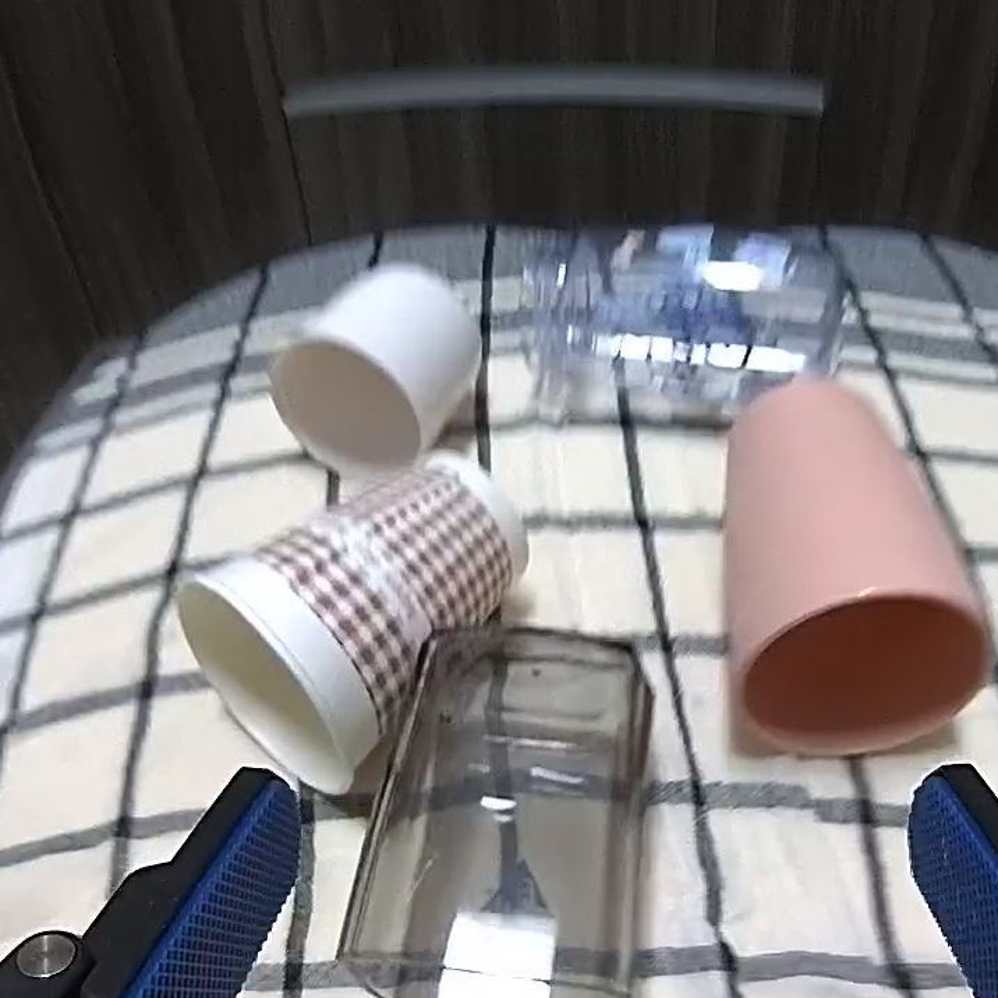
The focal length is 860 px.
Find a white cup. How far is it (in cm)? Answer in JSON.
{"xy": [378, 368], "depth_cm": 28.7}
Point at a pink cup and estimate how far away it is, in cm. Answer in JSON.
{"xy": [803, 513], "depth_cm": 23.2}
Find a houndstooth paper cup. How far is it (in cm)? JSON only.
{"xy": [308, 633], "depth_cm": 20.2}
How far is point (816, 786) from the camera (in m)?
0.24
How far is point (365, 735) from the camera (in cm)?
21.3
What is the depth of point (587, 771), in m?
0.24
